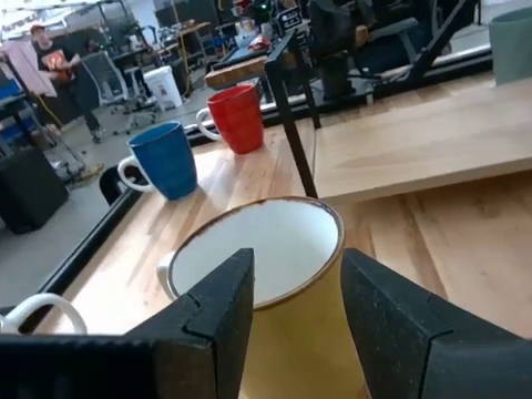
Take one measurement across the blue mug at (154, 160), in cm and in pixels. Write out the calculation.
Real size: about 11.3 cm
Endpoints: (144, 132), (168, 198)
Apparent size = sqrt((168 - 144)^2 + (198 - 132)^2) = 70 px
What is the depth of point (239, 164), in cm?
61.3
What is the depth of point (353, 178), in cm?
36.5
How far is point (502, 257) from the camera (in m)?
0.280
